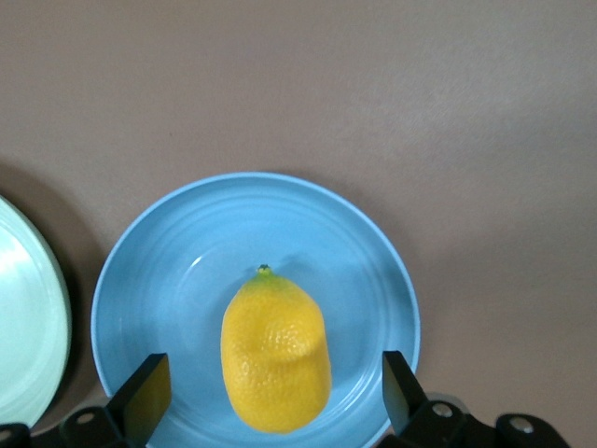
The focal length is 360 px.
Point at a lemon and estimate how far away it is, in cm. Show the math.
Position in the image: (276, 369)
Endpoints: (221, 357), (325, 341)
Span in pixels = sqrt((325 - 221)^2 + (357 - 341)^2) = 105 px
Real span: about 5.4 cm
Depth = focal length * real span / span in pixels = 360 * 5.4 / 105 = 18.5 cm
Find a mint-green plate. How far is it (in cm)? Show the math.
Position in the image: (34, 296)
Endpoints: (35, 228), (35, 422)
Span in pixels = 422 - 228 = 194 px
Real span: about 11.7 cm
Depth = focal length * real span / span in pixels = 360 * 11.7 / 194 = 21.7 cm
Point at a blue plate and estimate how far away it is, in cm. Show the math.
Position in the image: (181, 261)
Endpoints: (92, 310), (417, 310)
Span in pixels = 417 - 92 = 325 px
Real span: about 18.8 cm
Depth = focal length * real span / span in pixels = 360 * 18.8 / 325 = 20.8 cm
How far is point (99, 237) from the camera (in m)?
0.230
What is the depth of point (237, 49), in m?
0.218
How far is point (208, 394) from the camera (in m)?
0.231
